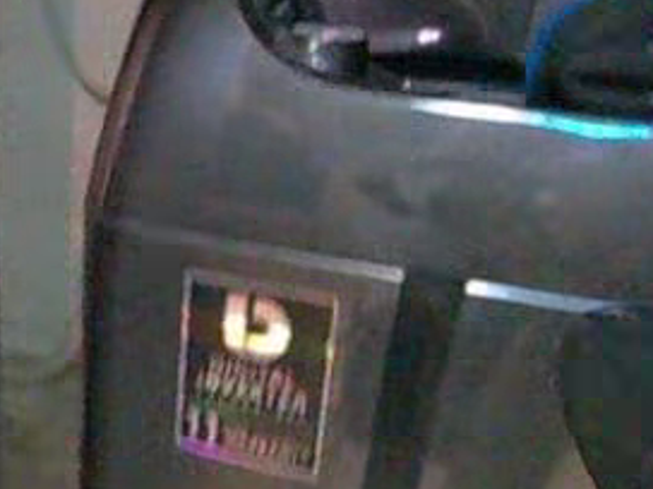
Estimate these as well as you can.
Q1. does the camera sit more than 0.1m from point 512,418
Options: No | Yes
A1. Yes

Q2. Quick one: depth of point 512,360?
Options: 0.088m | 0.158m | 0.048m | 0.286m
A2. 0.286m

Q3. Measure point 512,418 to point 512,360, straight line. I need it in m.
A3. 0.018m.

